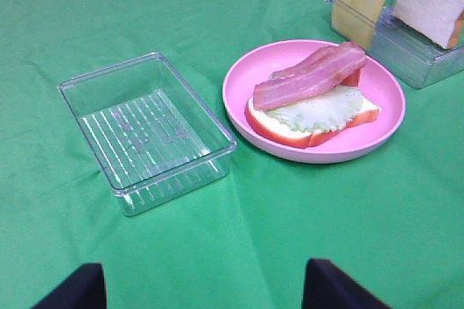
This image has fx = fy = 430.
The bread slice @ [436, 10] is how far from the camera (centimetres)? 60.3 centimetres
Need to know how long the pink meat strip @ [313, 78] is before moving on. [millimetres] 143 millimetres
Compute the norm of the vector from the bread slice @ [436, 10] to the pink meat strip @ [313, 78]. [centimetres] 24.8 centimetres
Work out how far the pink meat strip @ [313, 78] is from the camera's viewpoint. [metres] 0.501 metres
